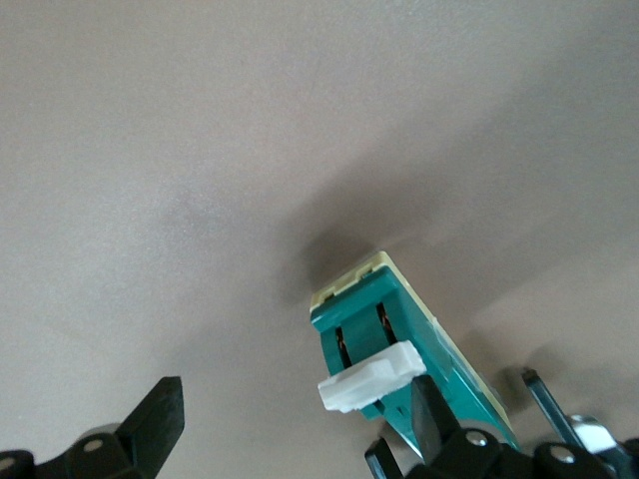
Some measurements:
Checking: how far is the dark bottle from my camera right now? No dark bottle in this image
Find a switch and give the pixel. 419,339
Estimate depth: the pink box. Not in frame
